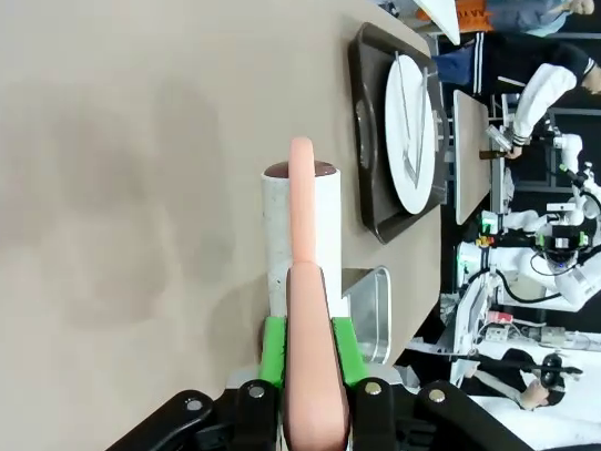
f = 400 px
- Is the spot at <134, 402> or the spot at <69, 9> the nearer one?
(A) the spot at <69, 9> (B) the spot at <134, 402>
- A
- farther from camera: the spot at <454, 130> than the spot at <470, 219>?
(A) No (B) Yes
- A
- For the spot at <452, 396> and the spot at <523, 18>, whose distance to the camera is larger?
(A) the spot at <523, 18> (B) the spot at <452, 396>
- A
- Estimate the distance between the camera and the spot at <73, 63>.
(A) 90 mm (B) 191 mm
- B
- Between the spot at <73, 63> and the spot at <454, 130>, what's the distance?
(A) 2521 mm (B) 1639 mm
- B
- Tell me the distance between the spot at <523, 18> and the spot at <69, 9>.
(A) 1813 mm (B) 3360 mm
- B
